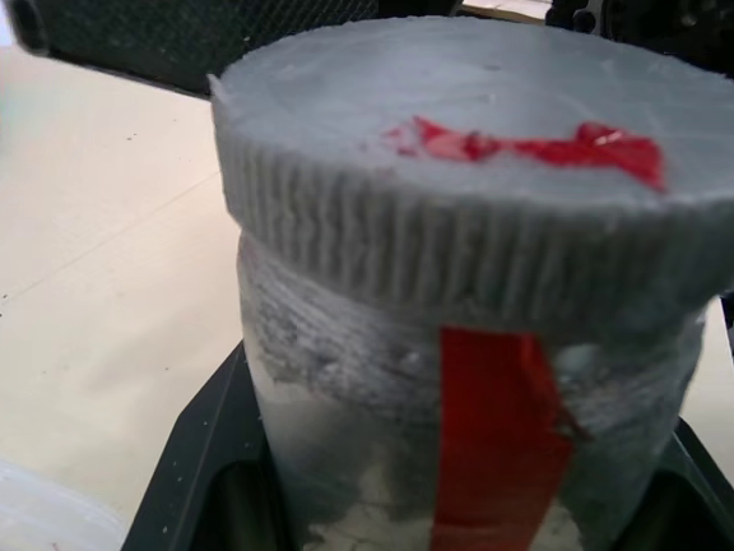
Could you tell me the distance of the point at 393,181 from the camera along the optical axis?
0.152ft

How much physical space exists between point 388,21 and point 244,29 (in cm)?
2.2

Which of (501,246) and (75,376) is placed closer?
(501,246)

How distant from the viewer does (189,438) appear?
0.06m

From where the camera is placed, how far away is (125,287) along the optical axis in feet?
0.93

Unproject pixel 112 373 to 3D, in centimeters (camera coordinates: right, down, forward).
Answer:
(-12.0, 4.6, 23.9)

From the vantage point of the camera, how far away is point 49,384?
23.0cm

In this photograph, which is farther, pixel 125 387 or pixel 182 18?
pixel 125 387

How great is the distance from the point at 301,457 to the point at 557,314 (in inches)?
1.27

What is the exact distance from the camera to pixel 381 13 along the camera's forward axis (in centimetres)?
8.2

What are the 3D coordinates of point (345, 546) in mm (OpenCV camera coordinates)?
(-3, 33, 60)

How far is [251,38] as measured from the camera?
0.06 meters

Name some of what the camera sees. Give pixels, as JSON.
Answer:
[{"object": "grey ribbed lid", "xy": [481, 163]}]

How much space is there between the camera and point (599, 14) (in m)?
0.11

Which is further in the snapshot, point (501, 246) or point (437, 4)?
point (437, 4)

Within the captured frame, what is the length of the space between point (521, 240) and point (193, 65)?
0.04 metres

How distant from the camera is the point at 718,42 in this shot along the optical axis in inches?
3.78
